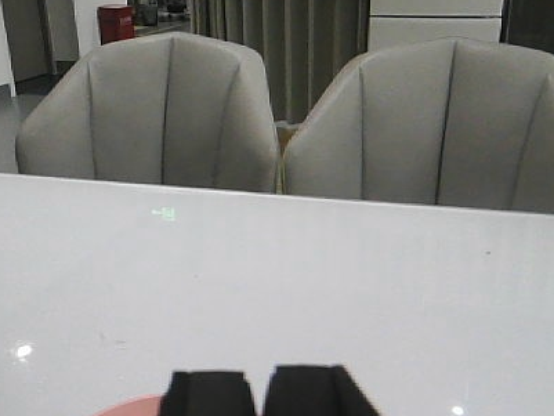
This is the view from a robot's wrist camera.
Query: From the camera, how far is the point at (286, 311)?
Result: 63.0 cm.
Query: Distance of the point at (536, 149) from the lens?
Result: 105.3 cm.
Query: Is the point at (417, 112) less than 240 cm out from the lens? Reply YES or NO.
Result: YES.
Query: Depth comparison between the point at (31, 397) and the point at (545, 60): which is farther?
Result: The point at (545, 60).
Query: What depth would a depth sensor at the camera report for the point at (198, 84)?
Result: 122.4 cm.
